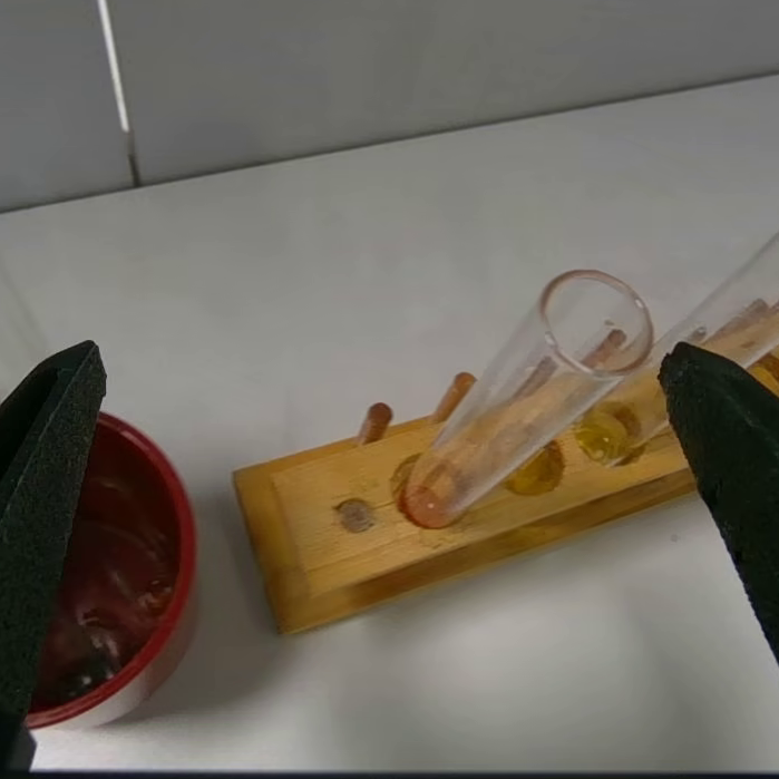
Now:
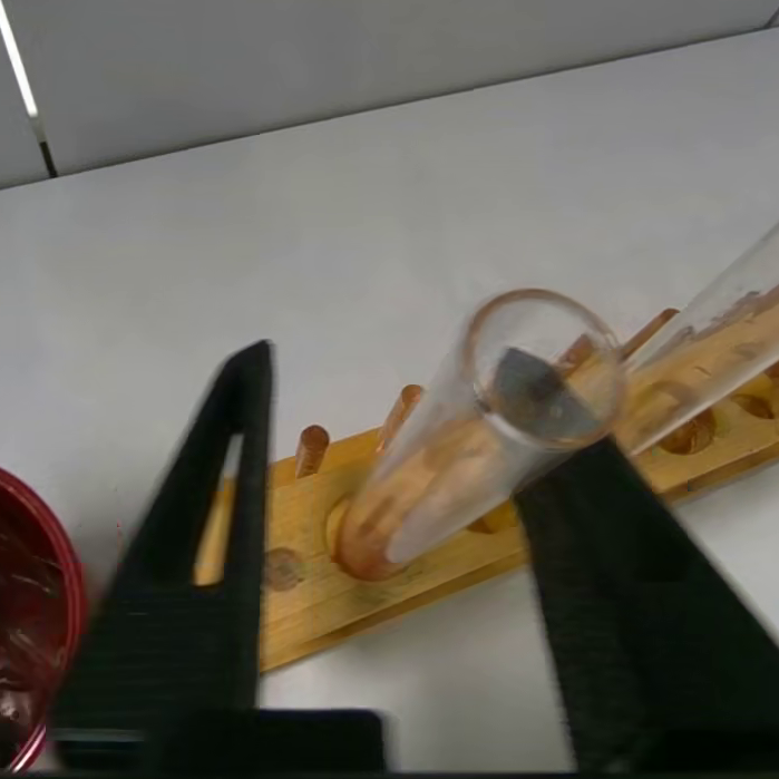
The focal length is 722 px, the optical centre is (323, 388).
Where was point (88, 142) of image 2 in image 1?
[172, 155]
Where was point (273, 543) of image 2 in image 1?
[347, 494]
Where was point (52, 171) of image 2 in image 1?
[137, 181]
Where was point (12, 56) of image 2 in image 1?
[117, 80]
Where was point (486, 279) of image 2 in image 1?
[523, 290]
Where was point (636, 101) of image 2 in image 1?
[665, 135]
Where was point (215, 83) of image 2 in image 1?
[286, 107]
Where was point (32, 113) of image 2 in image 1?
[125, 129]
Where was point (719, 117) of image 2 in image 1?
[741, 151]
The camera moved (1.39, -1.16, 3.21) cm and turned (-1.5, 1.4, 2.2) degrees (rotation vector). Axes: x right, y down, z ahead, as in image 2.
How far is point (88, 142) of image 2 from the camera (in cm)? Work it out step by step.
Same point in image 1: (172, 155)
Lens distortion: small
Without the rotation = (172, 155) rotated by (1.5, -1.4, -2.2) degrees = (143, 139)
Parallax in x = 143 - 88 = 55 px
Pixels from centre = 143 - 323 = -180 px
Depth = (focal length · move right - pixels from centre · move ahead) / parallax = (722 · 1.39 - (-180) · 3.21) / 55 = (1003.58 - (-577.8)) / 55 = 1581.38 / 55 = 28.8 cm
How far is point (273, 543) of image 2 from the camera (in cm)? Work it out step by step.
Same point in image 1: (347, 494)
Lens distortion: small
Without the rotation = (347, 494) rotated by (1.5, -1.4, -2.2) degrees = (333, 474)
Parallax in y = 474 - 543 = -69 px
Pixels from centre = 474 - 388 = 86 px
Depth = (focal length · move down - pixels from centre · move ahead) / parallax = (722 · (-1.16) - 86 · 3.21) / (-69) = (-837.52 - 276.06) / (-69) = -1113.58 / (-69) = 16.1 cm
